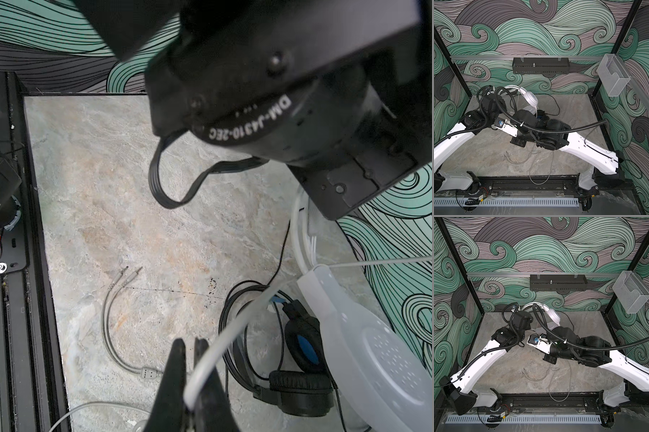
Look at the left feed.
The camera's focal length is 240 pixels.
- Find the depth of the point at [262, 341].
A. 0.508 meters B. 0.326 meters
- A
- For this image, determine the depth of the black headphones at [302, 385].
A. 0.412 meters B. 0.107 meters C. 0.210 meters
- A
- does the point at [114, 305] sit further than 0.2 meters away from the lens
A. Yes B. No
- A
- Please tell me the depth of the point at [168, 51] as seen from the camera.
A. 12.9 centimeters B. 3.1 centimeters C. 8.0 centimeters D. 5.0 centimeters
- C
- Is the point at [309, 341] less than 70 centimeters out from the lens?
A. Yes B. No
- A
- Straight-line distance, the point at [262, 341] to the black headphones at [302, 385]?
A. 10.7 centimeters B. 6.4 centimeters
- A
